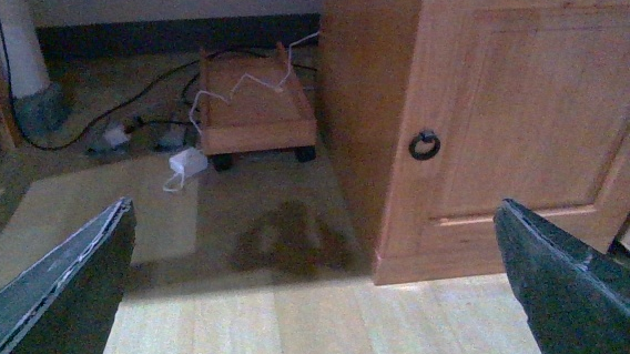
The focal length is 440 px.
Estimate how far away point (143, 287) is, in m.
0.729
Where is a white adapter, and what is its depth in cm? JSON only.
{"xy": [188, 162], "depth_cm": 98.3}
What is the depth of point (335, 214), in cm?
86.6
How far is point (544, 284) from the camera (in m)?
0.084
